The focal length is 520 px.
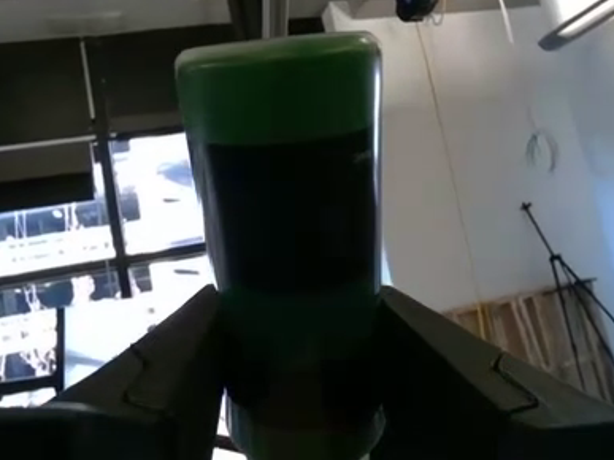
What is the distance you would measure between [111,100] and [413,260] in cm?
215.4

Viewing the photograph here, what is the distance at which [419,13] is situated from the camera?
3010mm

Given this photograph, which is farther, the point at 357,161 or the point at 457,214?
the point at 457,214

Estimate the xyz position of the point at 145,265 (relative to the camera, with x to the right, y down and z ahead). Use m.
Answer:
(-1.016, 0.223, 3.127)

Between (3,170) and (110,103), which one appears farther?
(110,103)

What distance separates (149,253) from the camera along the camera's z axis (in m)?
3.139

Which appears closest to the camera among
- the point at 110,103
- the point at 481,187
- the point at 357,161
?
the point at 357,161

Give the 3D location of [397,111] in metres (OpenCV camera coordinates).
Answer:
(0.565, -0.757, 3.348)

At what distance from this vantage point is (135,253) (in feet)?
10.206

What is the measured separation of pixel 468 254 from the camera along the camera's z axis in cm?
335.1

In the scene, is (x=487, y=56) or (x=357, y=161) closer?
(x=357, y=161)

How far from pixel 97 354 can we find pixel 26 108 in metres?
2.634

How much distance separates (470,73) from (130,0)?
2.228 meters

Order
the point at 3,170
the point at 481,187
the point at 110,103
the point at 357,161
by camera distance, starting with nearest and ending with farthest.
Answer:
the point at 357,161
the point at 3,170
the point at 110,103
the point at 481,187

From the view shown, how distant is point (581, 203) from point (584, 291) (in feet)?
1.838

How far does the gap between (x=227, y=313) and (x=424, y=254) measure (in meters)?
3.281

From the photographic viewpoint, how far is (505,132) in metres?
3.480

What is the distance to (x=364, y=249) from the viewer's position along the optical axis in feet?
0.282

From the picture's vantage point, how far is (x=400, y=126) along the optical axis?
3338 mm

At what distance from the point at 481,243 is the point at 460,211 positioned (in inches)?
9.37

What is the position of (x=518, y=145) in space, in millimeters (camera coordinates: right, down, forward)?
(1354, -554, 3486)

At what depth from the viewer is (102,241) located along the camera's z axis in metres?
3.039

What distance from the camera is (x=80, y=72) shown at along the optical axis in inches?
122.74
